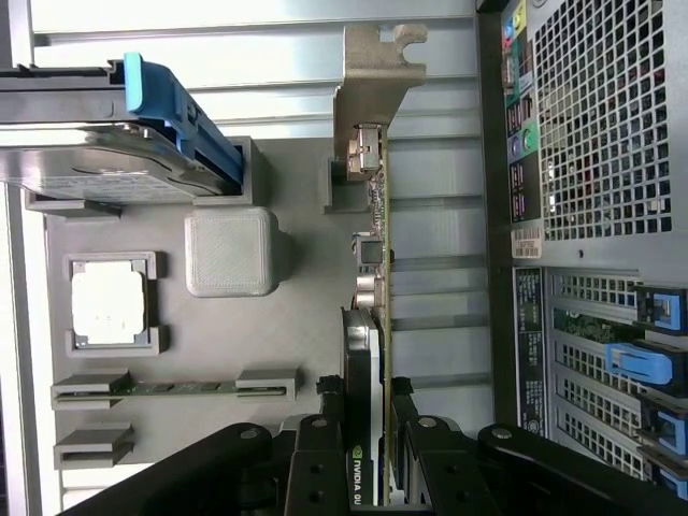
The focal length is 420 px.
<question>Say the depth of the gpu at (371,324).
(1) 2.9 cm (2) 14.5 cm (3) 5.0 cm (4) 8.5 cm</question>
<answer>(2) 14.5 cm</answer>
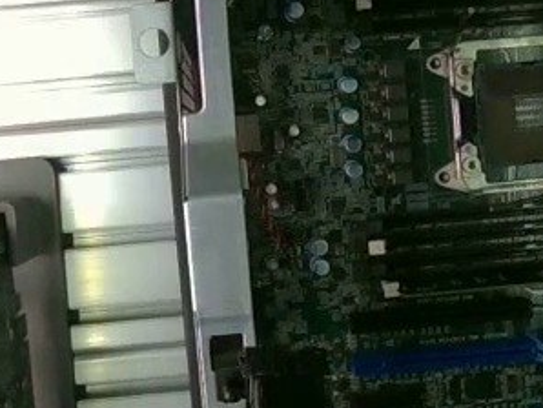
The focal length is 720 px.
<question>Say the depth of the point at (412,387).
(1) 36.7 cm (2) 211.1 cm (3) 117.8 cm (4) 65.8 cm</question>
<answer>(1) 36.7 cm</answer>
